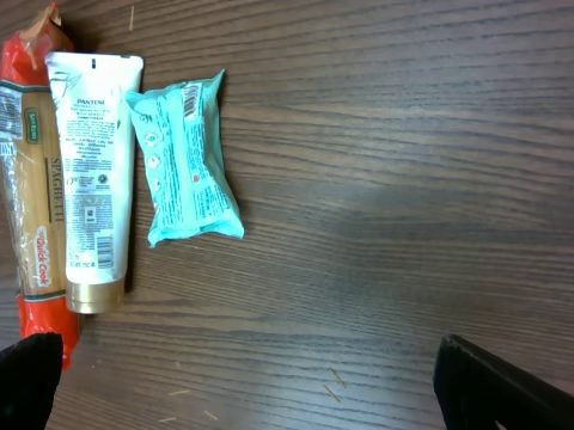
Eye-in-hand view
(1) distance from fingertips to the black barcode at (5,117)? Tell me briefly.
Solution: Estimated at 30.9 cm.
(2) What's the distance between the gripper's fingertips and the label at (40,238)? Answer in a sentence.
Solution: It's 28.5 cm.
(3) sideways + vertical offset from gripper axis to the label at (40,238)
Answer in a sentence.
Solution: It's 17.3 cm left and 8.2 cm down.
